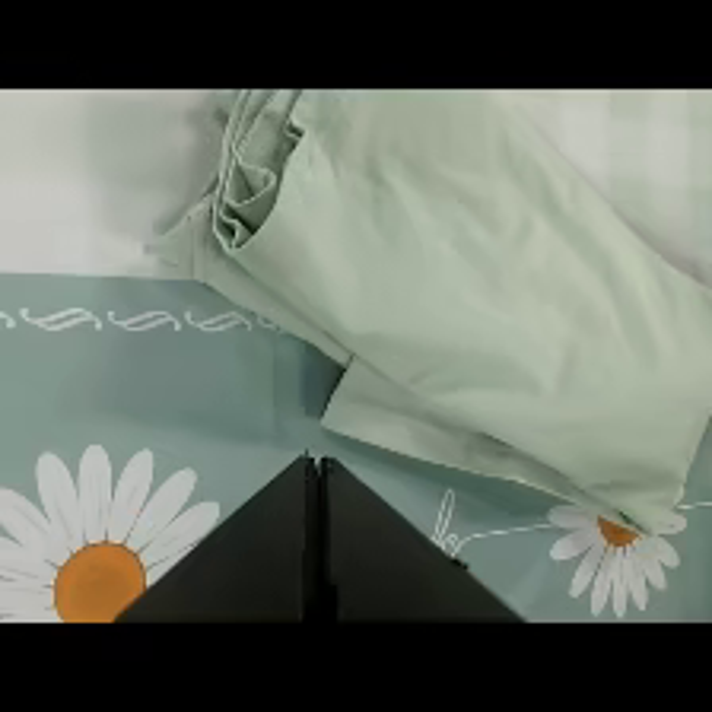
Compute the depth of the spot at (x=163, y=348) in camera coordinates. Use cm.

About 34.4 centimeters.

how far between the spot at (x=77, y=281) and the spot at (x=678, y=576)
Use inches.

About 16.4 inches.

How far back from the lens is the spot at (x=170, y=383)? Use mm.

About 345 millimeters.

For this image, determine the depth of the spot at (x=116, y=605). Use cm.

About 32.9 centimeters.

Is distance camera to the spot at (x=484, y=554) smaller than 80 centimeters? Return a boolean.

True

